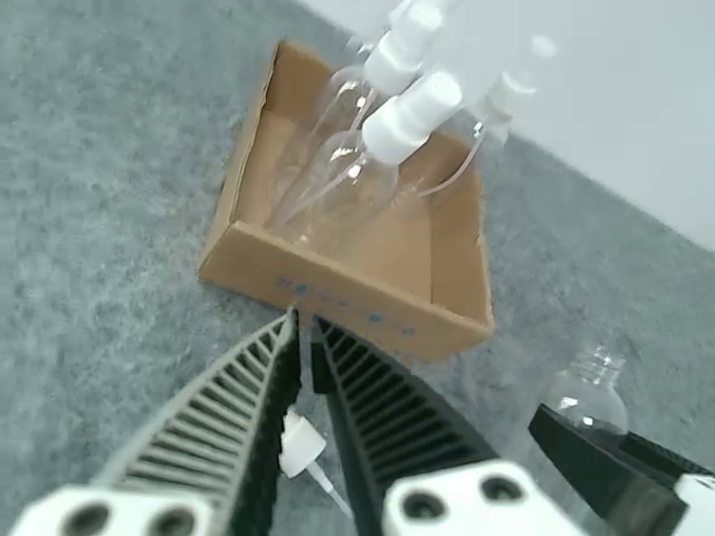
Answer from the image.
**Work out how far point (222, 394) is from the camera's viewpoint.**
about 103 mm

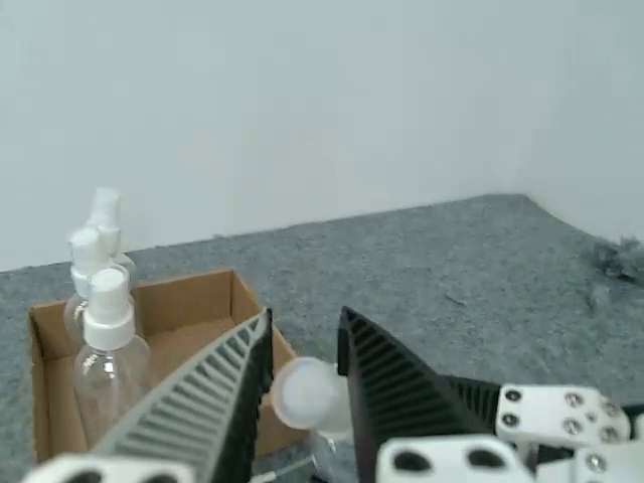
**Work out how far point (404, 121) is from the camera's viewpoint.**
about 612 mm

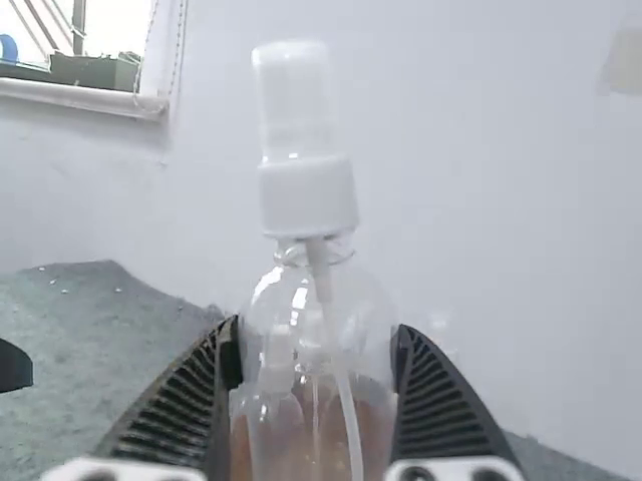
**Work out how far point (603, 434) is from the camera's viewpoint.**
about 416 mm

